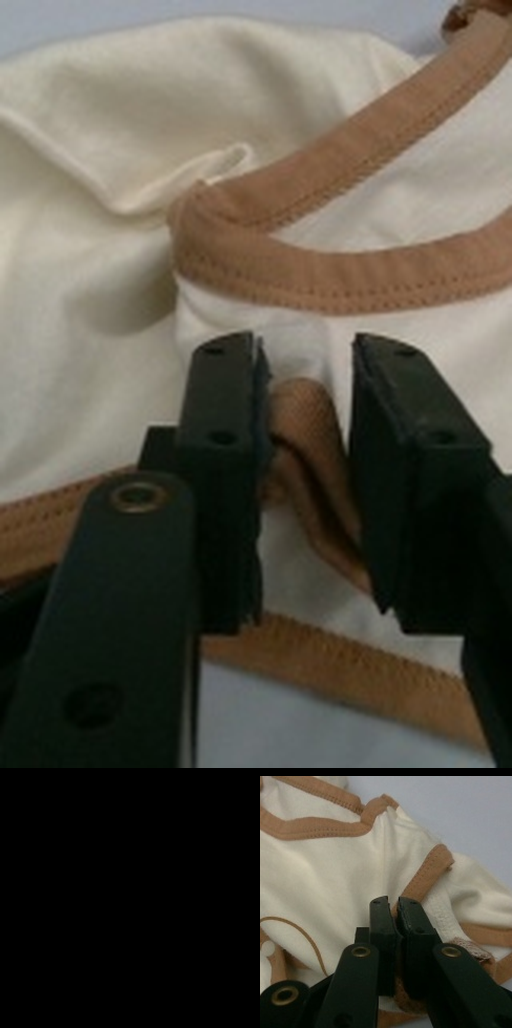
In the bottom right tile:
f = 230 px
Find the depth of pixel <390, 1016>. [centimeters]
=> 9.4 centimeters.
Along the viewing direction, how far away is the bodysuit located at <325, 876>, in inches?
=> 4.0 inches.
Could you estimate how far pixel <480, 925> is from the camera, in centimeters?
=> 11.6 centimeters.
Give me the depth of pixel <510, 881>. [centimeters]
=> 15.0 centimeters.
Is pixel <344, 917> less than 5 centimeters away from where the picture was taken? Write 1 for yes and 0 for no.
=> 0
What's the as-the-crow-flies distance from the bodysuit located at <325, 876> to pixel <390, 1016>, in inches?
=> 2.6 inches.
